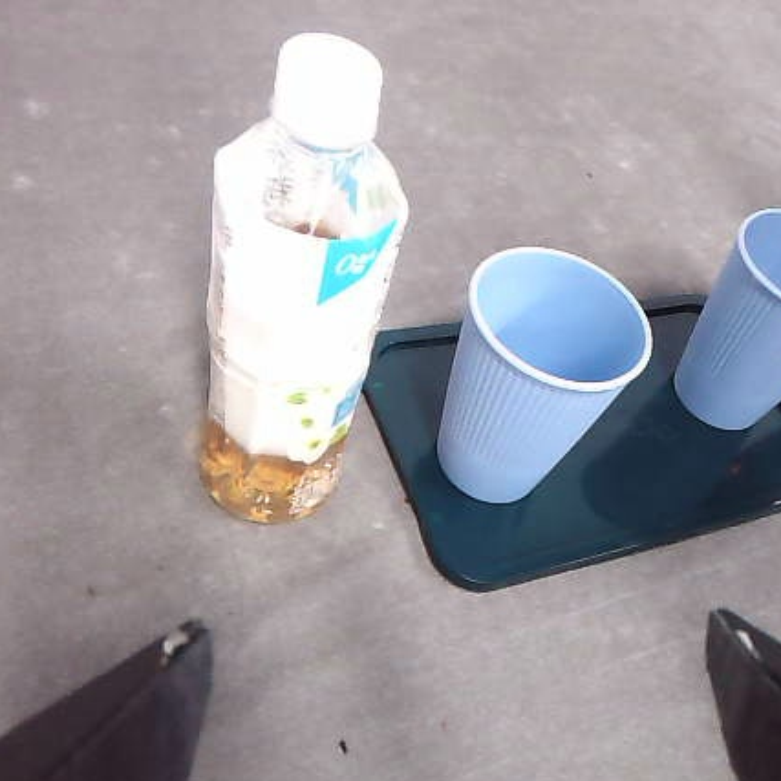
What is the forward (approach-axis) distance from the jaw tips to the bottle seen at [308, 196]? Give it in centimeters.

15.7 cm

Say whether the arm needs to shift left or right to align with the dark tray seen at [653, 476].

right

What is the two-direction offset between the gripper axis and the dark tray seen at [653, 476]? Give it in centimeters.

right by 10.4 cm, then down by 10.7 cm

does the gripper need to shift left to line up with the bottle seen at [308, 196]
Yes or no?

yes

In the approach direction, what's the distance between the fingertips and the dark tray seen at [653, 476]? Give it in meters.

0.314 m

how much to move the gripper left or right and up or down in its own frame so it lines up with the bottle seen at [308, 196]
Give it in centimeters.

left by 4.8 cm, then up by 5.2 cm

